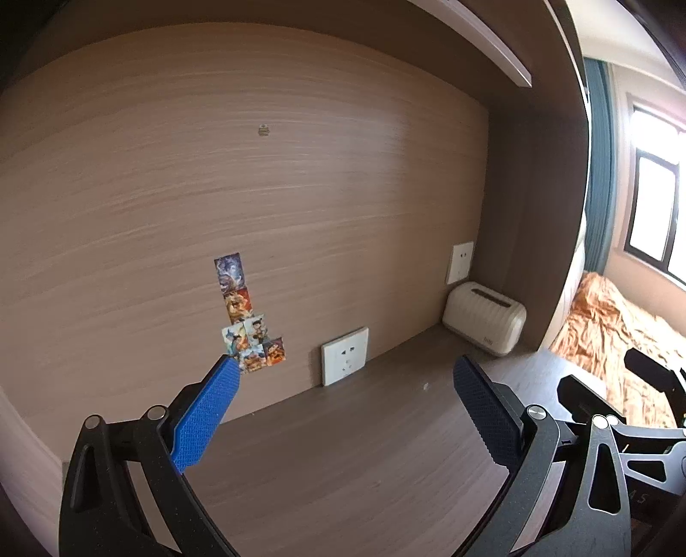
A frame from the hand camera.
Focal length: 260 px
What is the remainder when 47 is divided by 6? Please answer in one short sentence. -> The remainder is 5.
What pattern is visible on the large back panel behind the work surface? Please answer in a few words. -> Horizontal wood grain
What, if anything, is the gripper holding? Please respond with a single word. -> Nothing
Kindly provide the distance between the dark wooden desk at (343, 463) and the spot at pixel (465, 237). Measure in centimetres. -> About 45.6cm
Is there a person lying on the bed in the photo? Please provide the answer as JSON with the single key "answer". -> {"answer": "no"}
